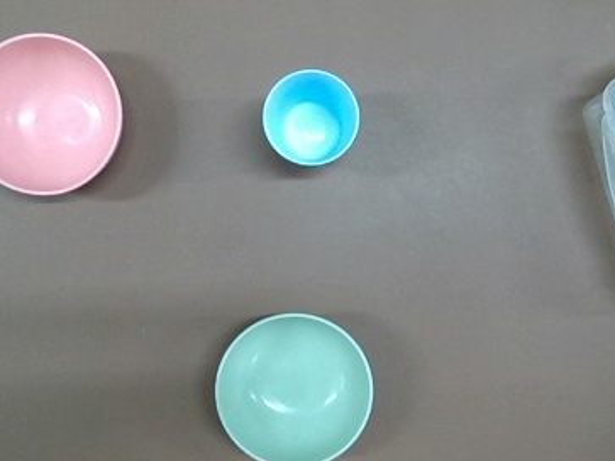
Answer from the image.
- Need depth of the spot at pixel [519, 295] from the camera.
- 0.607 meters.
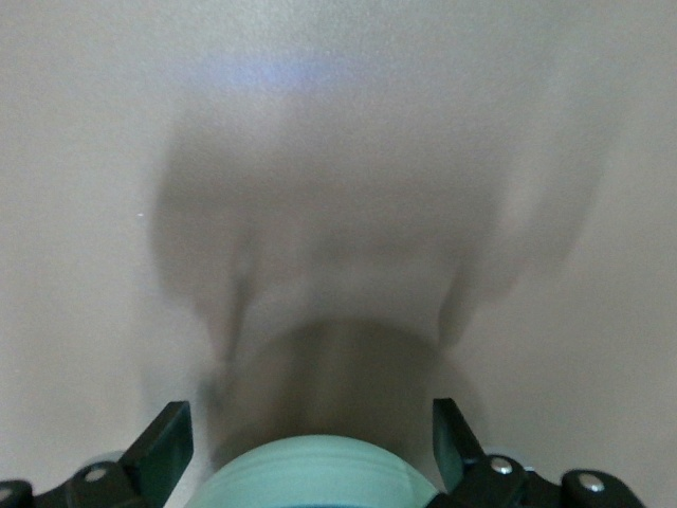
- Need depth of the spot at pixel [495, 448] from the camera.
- 0.194 meters.
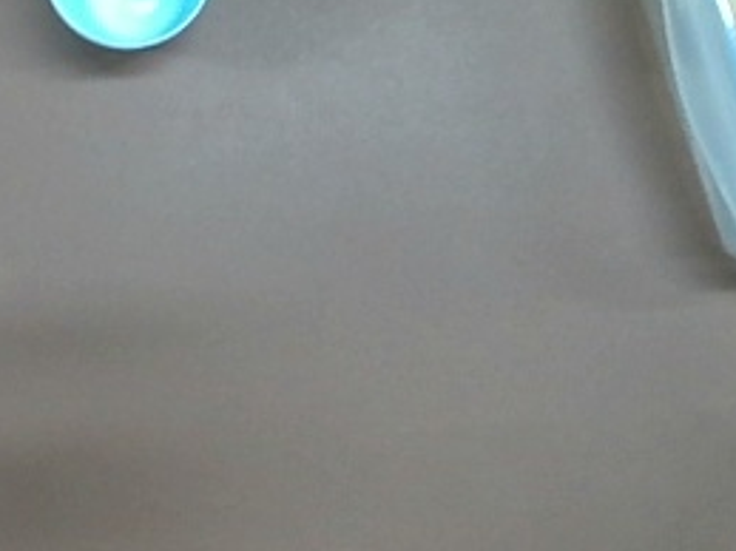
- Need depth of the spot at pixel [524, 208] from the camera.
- 0.601 meters.
